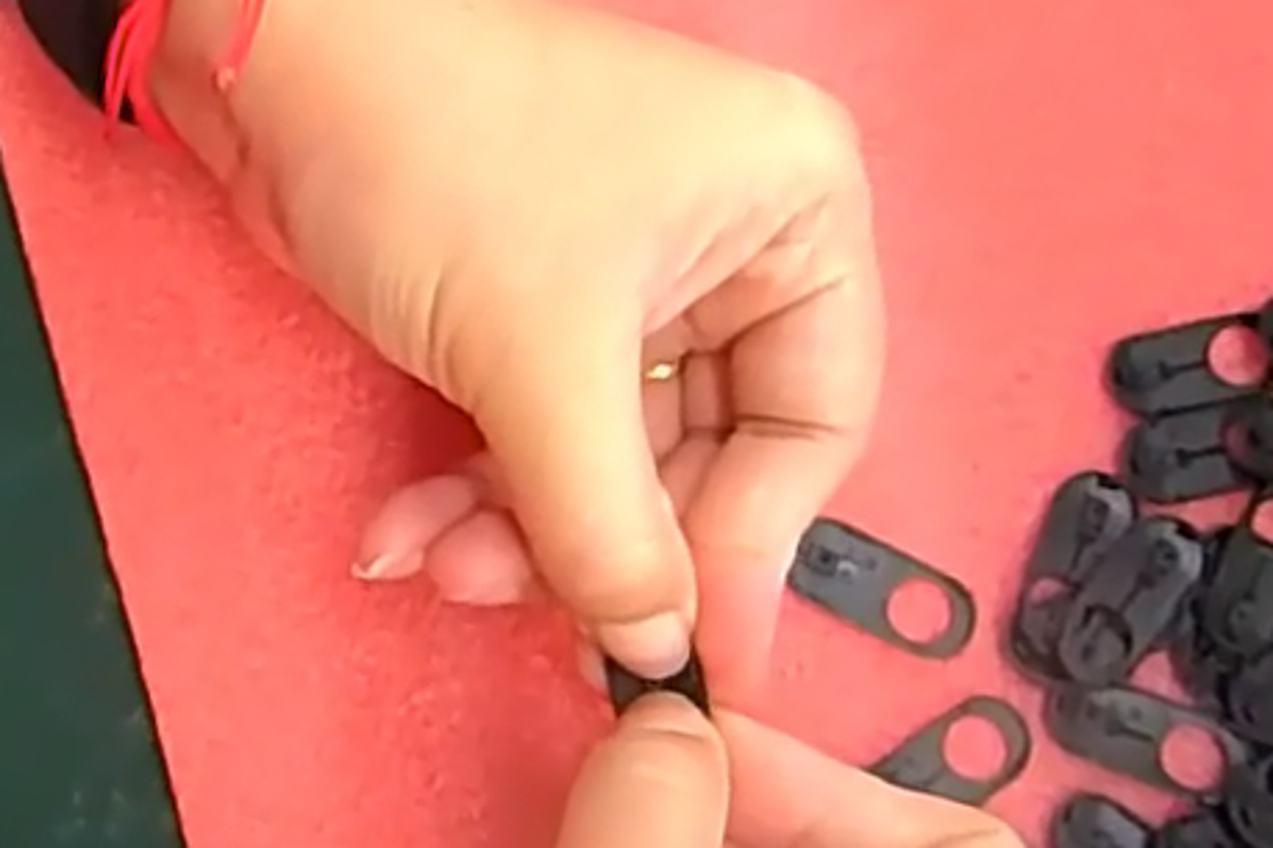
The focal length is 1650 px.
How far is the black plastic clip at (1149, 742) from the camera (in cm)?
25.9
